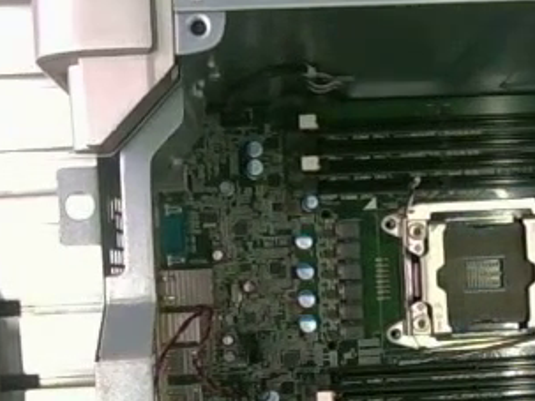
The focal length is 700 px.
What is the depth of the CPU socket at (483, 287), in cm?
35.5
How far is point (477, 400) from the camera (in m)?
0.35
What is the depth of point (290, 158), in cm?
34.7
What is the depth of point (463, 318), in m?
0.35
